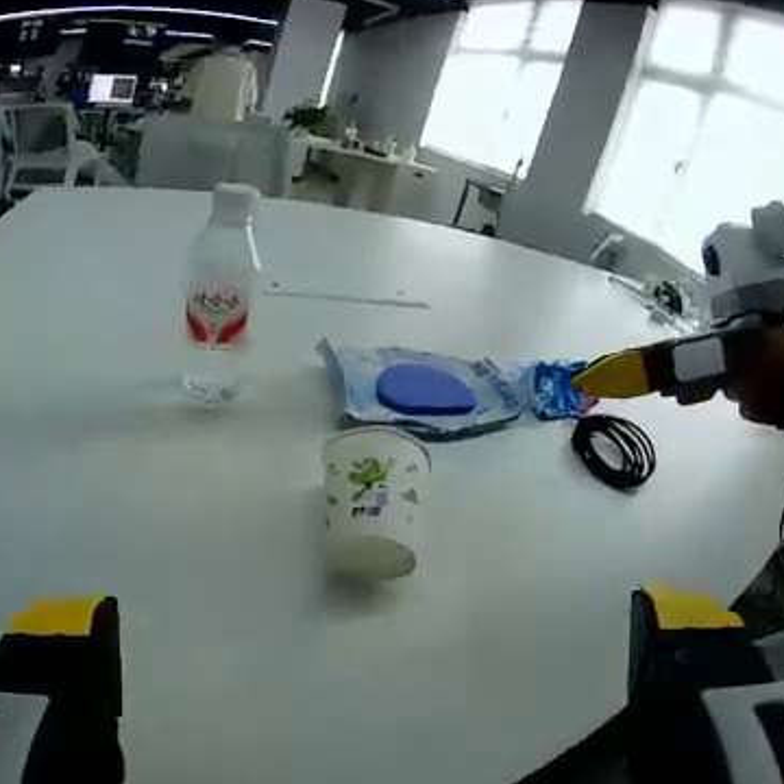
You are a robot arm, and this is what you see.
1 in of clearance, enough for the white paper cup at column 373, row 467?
no
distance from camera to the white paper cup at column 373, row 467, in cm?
About 27.3 cm from the camera.
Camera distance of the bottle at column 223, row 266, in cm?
29.7 cm or so.
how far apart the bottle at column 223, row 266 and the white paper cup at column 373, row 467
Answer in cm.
That's roughly 17.0 cm.
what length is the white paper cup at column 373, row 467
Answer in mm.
Roughly 96 mm at its longest.
